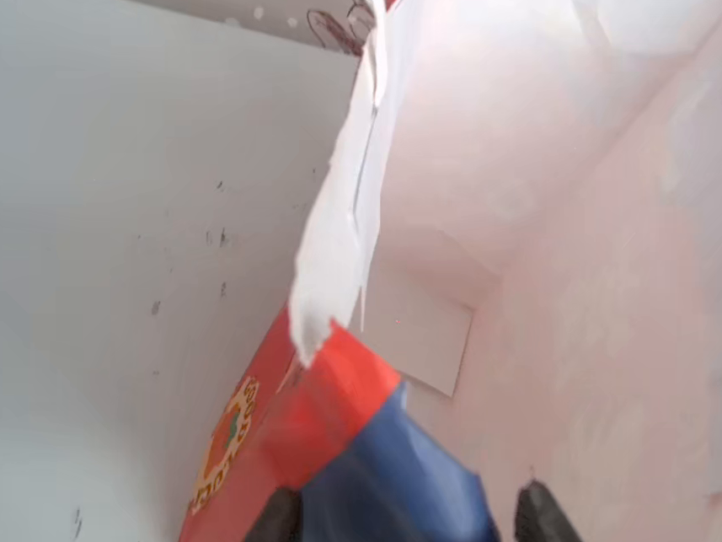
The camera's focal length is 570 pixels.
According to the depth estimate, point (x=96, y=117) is 408mm from the camera.
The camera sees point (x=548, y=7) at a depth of 242mm.
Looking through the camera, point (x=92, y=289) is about 348mm away.
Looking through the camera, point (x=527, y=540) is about 88mm away.
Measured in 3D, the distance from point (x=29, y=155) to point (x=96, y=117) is 50mm.
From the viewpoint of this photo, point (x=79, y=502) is 298mm away.
